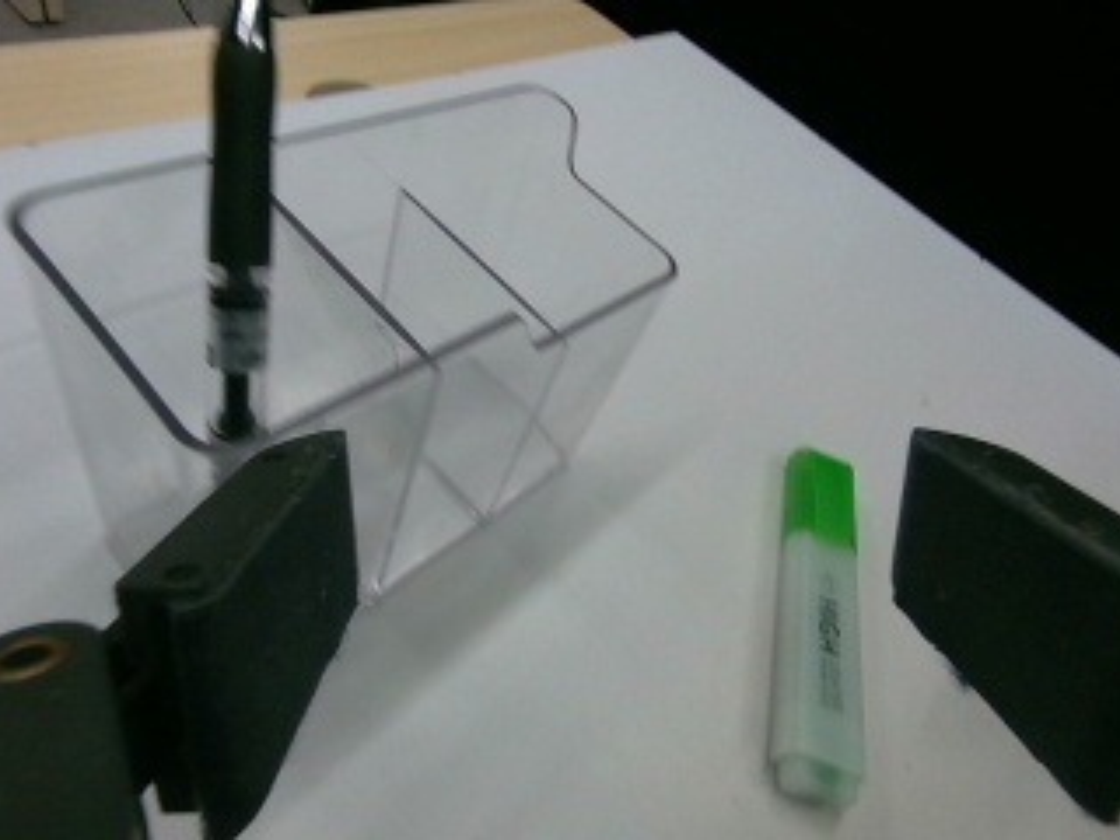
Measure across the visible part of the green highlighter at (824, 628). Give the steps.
Actual size ≈ 2.5 cm
Opposite edges: (778, 628), (859, 628)
Size in pixels = 859 − 778 = 81 px
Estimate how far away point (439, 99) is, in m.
0.381
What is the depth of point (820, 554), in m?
0.246
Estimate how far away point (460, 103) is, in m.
0.183
